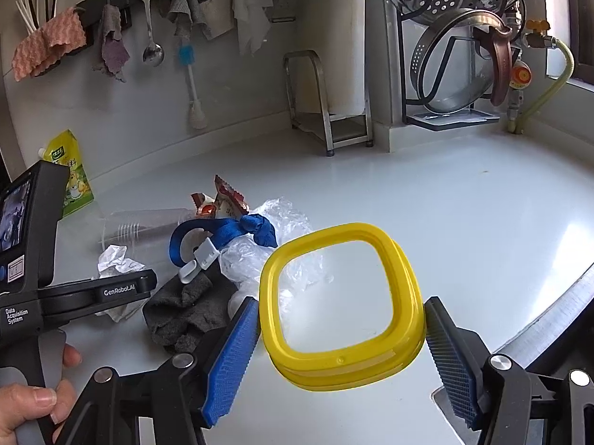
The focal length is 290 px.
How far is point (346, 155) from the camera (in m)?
0.445
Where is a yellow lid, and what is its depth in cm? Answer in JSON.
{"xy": [362, 364], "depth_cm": 9.4}
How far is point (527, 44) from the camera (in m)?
0.363
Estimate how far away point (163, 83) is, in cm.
45.1
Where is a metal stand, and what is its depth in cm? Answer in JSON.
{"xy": [351, 129], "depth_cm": 45.0}
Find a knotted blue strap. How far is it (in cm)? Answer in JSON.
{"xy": [225, 229], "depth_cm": 20.0}
